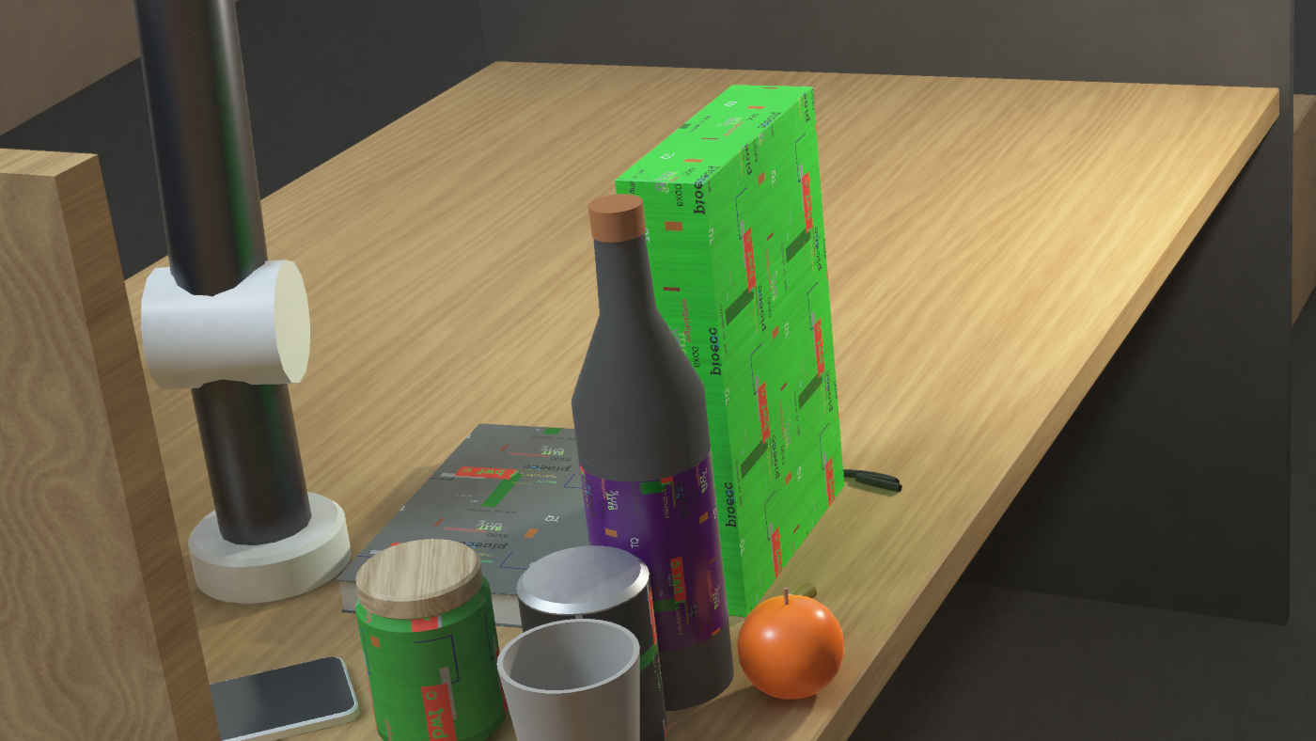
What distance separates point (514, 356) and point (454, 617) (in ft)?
1.921

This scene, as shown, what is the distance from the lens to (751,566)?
1.419 meters

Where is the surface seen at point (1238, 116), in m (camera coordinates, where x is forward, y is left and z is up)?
(2.211, -0.563, 0.247)

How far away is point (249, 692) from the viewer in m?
1.382

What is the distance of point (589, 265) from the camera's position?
201.8 centimetres

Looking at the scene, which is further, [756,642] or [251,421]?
[251,421]

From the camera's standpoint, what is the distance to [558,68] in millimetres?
2618

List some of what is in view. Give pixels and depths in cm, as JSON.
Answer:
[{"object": "bottle", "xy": [651, 459], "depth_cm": 126.5}, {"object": "jar", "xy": [430, 643], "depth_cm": 127.6}]

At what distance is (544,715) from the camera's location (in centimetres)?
116.4

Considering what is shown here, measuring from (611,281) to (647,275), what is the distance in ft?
0.067

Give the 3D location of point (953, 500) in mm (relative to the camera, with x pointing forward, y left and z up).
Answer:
(1535, -199, -88)

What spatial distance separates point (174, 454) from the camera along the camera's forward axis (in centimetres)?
173.7

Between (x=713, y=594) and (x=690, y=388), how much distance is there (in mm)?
129

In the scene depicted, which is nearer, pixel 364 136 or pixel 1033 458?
pixel 1033 458

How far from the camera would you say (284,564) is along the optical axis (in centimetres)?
148.9

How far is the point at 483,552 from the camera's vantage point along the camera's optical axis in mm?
1484

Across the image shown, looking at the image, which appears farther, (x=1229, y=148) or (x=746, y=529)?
(x=1229, y=148)

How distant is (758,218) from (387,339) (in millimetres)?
598
